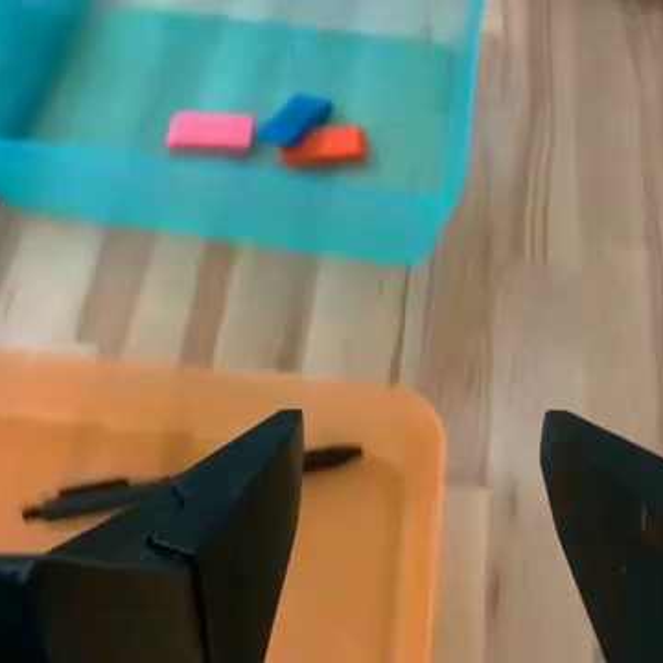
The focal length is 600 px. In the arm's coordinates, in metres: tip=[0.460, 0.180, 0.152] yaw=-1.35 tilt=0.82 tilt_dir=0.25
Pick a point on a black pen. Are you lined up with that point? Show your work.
Black pen: pixel (107, 498)
Spot straight below the gripper: (416, 554)
Offset right in the picture ≈ -0.134 m
Offset up in the picture ≈ 0.022 m
Picture right, in the arm's axes = (cos(yaw), sin(yaw)) = (cos(-1.35), sin(-1.35)) = (0.219, -0.976)
Picture up, in the arm's axes = (-sin(yaw), cos(yaw)) = (0.976, 0.219)
Move = offset right × picture right + offset up × picture up = -0.134 × (0.219, -0.976) + 0.022 × (0.976, 0.219) = (-0.008, 0.136) m
New position = tip + move = (0.460, 0.180) + (-0.008, 0.136) = (0.452, 0.316) m
Length of the move = √((-0.008)² + 0.136²) = 0.136 m
Lined up (within 0.02 m)? 0.136 ≥ 0.02, so no
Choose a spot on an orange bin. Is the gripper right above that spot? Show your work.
Orange bin: pixel (395, 535)
Spot straight below the gripper: (416, 554)
Offset right in the picture ≈ -0.010 m
Offset up in the picture ≈ 0.007 m
Picture right, in the arm's axes = (cos(yaw), sin(yaw)) = (cos(-1.35), sin(-1.35)) = (0.219, -0.976)
Picture up, in the arm's axes = (-sin(yaw), cos(yaw)) = (0.976, 0.219)
Move = offset right × picture right + offset up × picture up = -0.010 × (0.219, -0.976) + 0.007 × (0.976, 0.219) = (0.005, 0.011) m
New position = tip + move = (0.460, 0.180) + (0.005, 0.011) = (0.465, 0.191) m
Length of the move = √(0.005² + 0.011²) = 0.012 m
Lined up (within 0.02 m)? 0.012 < 0.02, so yes
